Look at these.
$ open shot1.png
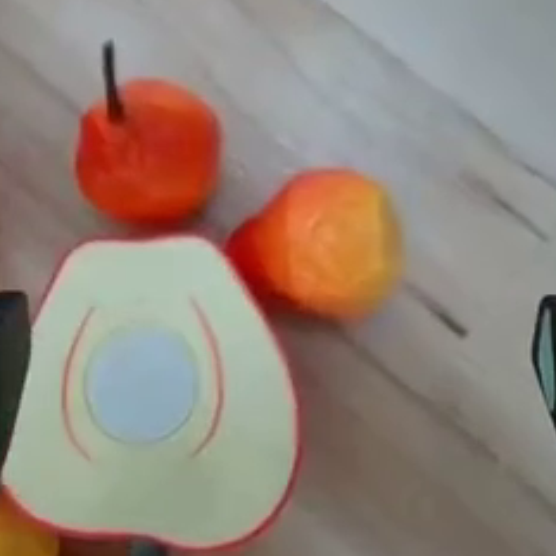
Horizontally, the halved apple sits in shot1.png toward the left.
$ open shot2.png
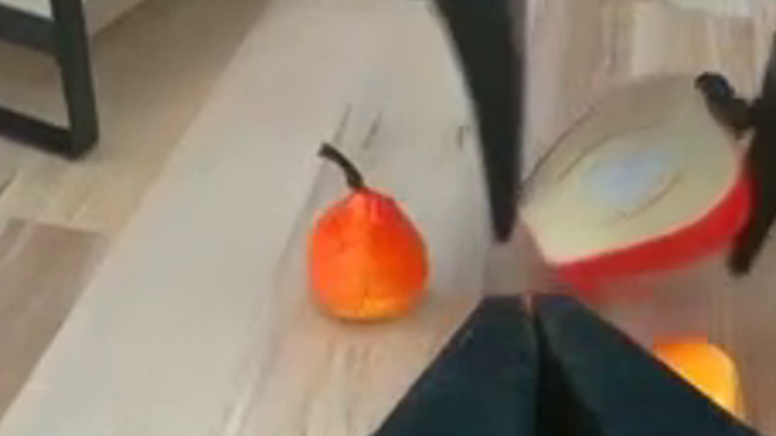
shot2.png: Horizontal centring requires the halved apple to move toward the left.
